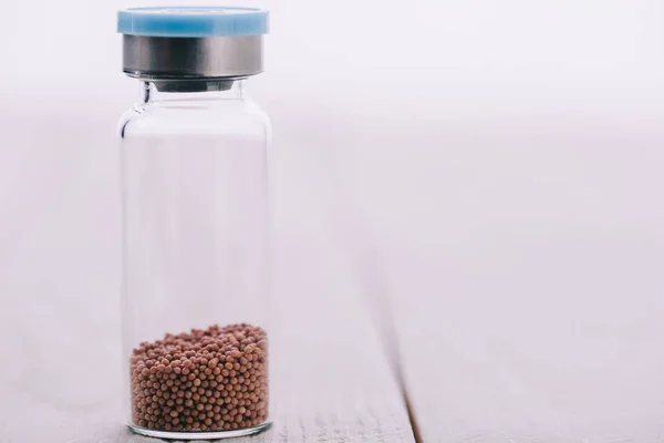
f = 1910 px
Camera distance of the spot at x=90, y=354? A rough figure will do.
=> That's 32 cm.
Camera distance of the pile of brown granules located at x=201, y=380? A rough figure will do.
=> That's 28 cm.
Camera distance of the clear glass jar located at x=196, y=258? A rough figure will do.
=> That's 29 cm.
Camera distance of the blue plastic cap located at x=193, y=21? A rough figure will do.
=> That's 27 cm.
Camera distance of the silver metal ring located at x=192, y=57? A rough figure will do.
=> That's 27 cm.
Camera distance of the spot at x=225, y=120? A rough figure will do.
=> That's 29 cm.
